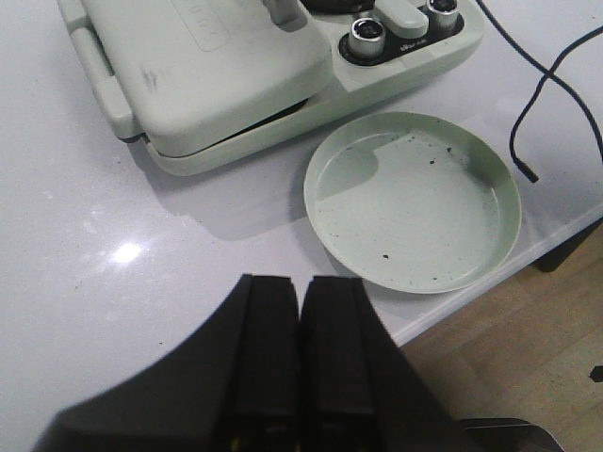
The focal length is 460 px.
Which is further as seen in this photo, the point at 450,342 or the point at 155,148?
the point at 450,342

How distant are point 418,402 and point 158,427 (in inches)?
1.54

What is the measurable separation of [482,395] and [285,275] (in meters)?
0.895

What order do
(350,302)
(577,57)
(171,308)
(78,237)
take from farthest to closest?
1. (577,57)
2. (78,237)
3. (171,308)
4. (350,302)

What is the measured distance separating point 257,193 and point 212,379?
1.151ft

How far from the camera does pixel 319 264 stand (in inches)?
15.16

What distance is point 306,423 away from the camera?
77 millimetres

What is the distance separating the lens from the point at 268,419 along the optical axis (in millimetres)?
72

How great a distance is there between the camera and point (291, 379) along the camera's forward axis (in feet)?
0.258

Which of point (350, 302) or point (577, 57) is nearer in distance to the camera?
point (350, 302)

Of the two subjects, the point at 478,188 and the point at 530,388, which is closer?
the point at 478,188

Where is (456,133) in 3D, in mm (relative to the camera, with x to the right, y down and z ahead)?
(144, -67, 434)

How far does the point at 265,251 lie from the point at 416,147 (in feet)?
0.579

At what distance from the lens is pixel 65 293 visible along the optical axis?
37.0cm

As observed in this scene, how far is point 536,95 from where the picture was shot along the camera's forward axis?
0.483 meters

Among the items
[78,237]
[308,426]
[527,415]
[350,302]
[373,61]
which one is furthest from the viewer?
[527,415]

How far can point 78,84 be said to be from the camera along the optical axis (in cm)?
49.0

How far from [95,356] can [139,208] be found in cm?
12.8

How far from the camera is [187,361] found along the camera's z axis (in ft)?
0.254

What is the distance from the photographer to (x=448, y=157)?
1.424 feet

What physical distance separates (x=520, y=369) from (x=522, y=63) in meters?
0.852

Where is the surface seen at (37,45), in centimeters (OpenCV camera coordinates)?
(-29.7, -17.9, 52.1)

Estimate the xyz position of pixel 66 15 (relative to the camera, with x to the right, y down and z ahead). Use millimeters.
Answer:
(-211, -170, 418)
